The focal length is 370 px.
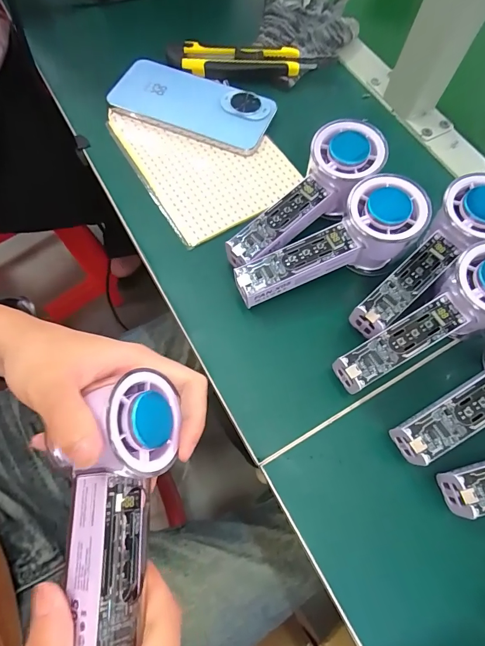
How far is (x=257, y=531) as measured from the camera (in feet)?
1.48

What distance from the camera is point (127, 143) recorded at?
1.162 ft

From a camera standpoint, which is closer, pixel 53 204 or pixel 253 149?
pixel 253 149

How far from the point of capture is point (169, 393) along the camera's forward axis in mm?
228

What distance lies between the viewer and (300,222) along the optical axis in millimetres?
297

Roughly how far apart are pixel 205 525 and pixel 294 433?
0.928ft

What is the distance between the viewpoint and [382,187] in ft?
0.90

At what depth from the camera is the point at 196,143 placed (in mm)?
361

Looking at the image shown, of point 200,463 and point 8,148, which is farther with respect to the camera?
point 200,463

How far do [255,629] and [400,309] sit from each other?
383mm

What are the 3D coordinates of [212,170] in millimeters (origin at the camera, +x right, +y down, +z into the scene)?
(-28, -144, 349)

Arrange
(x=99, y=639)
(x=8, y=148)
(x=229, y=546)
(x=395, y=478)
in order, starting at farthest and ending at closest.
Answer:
(x=8, y=148), (x=229, y=546), (x=395, y=478), (x=99, y=639)

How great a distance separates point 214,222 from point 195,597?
0.39 m

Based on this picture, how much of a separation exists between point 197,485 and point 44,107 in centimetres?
80.0

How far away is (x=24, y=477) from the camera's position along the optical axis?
39.1cm

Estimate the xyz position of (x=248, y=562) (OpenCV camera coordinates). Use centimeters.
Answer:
(0.6, 27.5, 42.6)

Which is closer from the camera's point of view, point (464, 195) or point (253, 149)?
point (464, 195)

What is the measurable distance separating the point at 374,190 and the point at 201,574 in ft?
1.39

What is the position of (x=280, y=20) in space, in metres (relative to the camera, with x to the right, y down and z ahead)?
(0.042, -0.337, 0.414)

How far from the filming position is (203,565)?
420 mm

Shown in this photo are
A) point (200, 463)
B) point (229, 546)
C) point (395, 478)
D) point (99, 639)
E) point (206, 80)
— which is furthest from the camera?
point (200, 463)

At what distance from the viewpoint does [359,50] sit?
42.6 cm

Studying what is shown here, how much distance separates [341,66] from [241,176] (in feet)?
0.60
